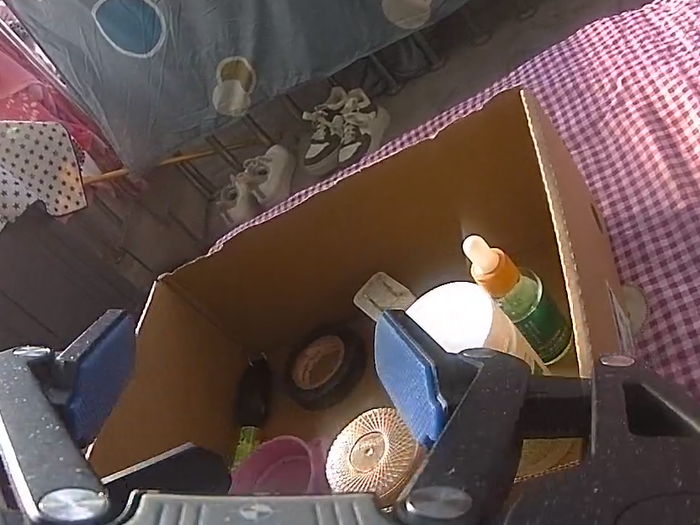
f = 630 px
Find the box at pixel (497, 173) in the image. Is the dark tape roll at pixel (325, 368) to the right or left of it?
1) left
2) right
1) left
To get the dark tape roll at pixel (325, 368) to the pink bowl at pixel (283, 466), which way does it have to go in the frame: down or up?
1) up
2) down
2) down
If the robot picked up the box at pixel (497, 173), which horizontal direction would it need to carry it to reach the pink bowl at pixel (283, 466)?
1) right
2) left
2) left
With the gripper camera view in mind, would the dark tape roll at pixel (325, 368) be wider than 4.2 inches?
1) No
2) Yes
1) No
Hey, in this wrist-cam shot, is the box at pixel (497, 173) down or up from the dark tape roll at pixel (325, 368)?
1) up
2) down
1) up
